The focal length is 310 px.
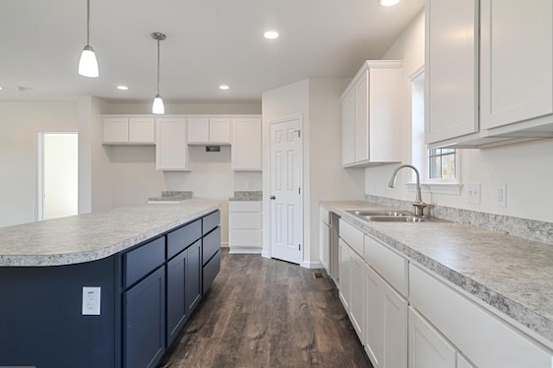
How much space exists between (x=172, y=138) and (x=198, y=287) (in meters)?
3.23

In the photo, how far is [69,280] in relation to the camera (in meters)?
1.42

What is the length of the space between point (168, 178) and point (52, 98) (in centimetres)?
236

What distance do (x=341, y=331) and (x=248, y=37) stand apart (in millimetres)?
2817

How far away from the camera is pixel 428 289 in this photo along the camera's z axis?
3.77 feet

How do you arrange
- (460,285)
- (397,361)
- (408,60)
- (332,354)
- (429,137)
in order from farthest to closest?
(408,60), (332,354), (429,137), (397,361), (460,285)

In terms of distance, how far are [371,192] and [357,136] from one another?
0.89 metres

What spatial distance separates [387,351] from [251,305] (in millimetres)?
1665

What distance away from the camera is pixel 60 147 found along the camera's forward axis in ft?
27.2

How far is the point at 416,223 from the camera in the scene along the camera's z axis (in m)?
1.92

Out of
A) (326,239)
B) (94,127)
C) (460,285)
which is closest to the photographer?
(460,285)

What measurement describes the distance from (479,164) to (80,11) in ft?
10.7

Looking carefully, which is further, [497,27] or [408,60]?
[408,60]

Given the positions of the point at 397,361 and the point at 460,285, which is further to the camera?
the point at 397,361

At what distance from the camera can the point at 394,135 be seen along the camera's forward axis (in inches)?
113

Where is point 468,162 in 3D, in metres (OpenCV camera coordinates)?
(1.19, -0.13, 1.89)

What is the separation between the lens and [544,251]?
1165 mm

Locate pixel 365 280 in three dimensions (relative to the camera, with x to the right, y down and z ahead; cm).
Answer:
(58, 63, 201)

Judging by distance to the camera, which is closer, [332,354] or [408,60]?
[332,354]

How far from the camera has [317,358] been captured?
2112 millimetres

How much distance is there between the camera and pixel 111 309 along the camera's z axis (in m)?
1.43

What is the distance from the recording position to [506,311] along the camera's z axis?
72 cm

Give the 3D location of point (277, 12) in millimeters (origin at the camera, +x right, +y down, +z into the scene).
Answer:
(14, -1449, 2582)
